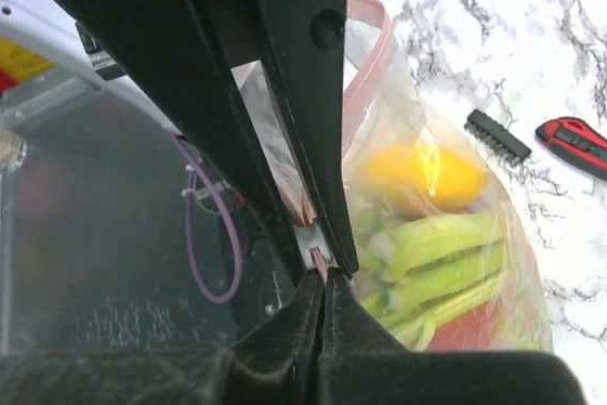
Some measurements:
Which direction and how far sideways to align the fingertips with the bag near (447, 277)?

5.4 cm right.

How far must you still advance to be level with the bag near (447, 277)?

Approx. 2.8 cm.

